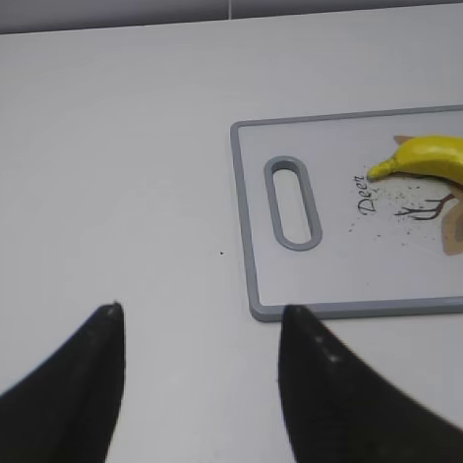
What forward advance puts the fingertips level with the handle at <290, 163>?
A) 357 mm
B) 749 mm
A)
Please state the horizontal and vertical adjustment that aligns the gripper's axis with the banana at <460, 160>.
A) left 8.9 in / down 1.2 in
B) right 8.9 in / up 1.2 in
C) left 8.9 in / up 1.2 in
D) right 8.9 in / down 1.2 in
D)
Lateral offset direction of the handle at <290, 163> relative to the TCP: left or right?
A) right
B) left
A)
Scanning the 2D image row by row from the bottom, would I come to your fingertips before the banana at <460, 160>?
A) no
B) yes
B)
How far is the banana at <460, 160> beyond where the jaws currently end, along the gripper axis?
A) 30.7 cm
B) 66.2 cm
A)
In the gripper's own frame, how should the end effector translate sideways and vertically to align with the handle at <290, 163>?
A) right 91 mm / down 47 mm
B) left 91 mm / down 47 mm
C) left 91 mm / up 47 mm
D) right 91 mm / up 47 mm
A)
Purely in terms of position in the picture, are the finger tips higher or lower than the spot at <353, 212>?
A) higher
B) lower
B)
